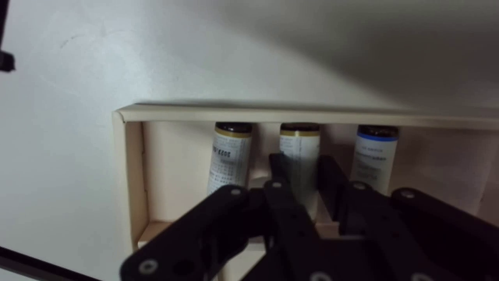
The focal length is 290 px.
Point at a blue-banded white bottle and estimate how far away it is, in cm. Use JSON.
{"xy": [373, 156], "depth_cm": 17.3}
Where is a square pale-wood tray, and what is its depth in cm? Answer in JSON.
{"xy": [250, 114], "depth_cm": 16.5}
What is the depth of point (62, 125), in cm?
19.3
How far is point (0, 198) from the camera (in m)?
0.207
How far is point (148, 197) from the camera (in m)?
0.206
